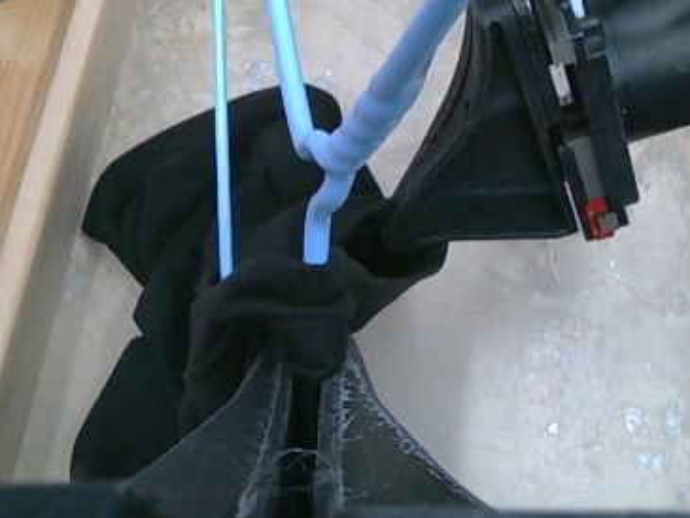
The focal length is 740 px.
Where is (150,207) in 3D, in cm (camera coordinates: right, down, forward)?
(-10.0, -2.7, 37.8)

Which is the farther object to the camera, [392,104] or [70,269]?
[70,269]

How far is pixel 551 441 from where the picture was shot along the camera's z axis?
38.7 cm

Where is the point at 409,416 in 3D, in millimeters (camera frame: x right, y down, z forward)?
(33, 81, 382)

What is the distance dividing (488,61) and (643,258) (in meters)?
0.24

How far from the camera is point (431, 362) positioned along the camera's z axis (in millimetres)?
393

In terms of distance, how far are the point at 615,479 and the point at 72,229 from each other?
1.021 feet

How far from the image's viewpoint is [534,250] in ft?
1.38

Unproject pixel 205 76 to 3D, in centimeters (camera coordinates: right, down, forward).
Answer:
(-8.2, -10.7, 43.0)

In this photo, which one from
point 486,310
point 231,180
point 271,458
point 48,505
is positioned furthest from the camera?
point 486,310

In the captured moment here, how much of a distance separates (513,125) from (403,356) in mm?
164

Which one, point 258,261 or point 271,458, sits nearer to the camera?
point 271,458

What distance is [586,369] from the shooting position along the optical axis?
0.40m

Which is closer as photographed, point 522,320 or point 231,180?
point 231,180

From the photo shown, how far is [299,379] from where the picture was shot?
0.403ft

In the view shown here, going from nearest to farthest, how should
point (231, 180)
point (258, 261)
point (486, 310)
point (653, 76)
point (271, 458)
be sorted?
1. point (271, 458)
2. point (258, 261)
3. point (653, 76)
4. point (231, 180)
5. point (486, 310)

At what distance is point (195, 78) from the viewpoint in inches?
16.88

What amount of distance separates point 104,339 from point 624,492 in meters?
0.28

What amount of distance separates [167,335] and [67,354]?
0.213 ft

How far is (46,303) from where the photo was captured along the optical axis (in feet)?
1.19

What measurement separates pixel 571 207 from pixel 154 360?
20.1cm

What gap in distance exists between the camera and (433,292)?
405mm

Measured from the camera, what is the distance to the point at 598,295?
16.37 inches
